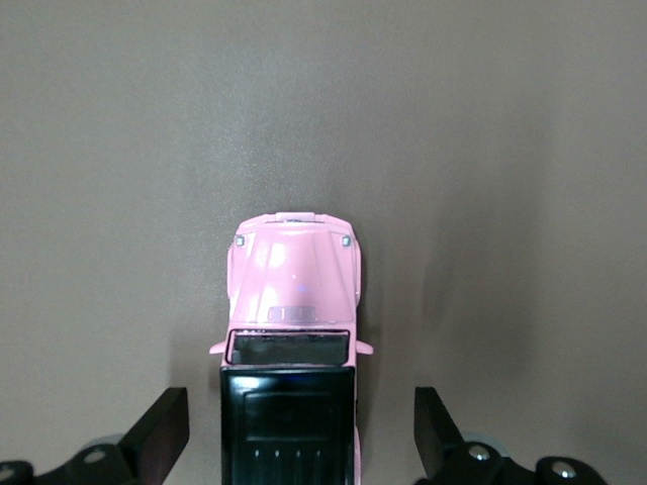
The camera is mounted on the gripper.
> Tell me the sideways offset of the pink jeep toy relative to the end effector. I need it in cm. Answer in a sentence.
Lining my fingers up with the pink jeep toy takes a sideways move of 0.2cm left.
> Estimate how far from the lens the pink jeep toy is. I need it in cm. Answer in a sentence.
Relative to the camera, the pink jeep toy sits at a depth of 13.3cm.
